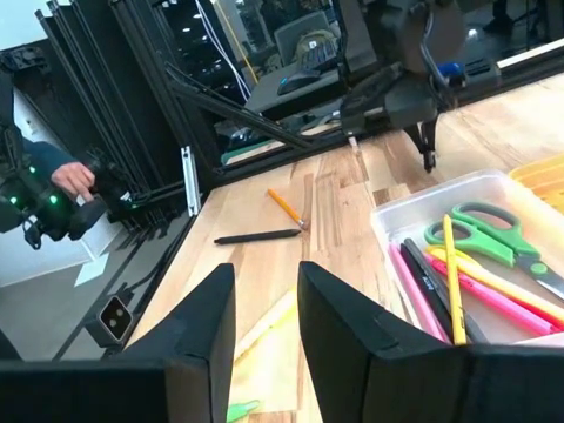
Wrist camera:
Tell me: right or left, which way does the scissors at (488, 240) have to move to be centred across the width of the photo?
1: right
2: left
2
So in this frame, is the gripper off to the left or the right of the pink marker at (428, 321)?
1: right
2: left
2
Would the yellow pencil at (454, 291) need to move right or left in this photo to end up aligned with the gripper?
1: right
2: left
2
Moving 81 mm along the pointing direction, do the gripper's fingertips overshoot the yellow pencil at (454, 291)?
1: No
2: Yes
1
